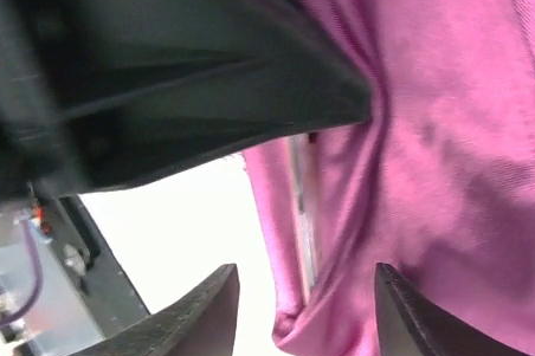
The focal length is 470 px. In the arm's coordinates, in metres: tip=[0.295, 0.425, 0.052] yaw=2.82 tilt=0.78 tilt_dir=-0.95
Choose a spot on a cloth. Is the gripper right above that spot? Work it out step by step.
Cloth: at (520, 174)
Spot straight below the gripper: (352, 243)
Error right in the image ≈ 0.052 m
Error up in the image ≈ 0.038 m
Image right, in the arm's axes = (cos(yaw), sin(yaw)) = (cos(2.82), sin(2.82)) = (-0.949, 0.316)
Image up, in the arm's axes = (-sin(yaw), cos(yaw)) = (-0.316, -0.949)
Move = error right · image right + error up · image up = 0.052 · (-0.949, 0.316) + 0.038 · (-0.316, -0.949) = (-0.061, -0.020) m
Target = tip + move = (0.295, 0.425) + (-0.061, -0.020) = (0.234, 0.405) m
Length of the move = √((-0.061)² + (-0.020)²) = 0.064 m
Lined up (within 0.02 m)? 0.064 ≥ 0.02, so no
